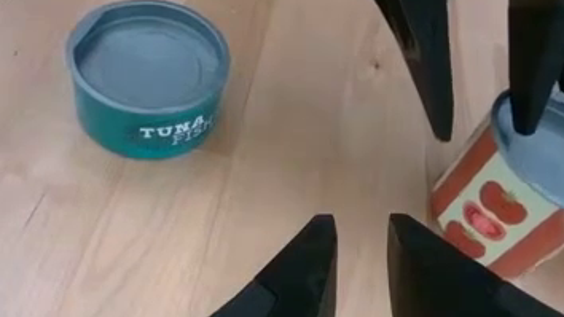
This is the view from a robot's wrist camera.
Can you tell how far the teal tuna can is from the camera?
21.8 centimetres.

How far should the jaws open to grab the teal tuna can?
5.9 centimetres.

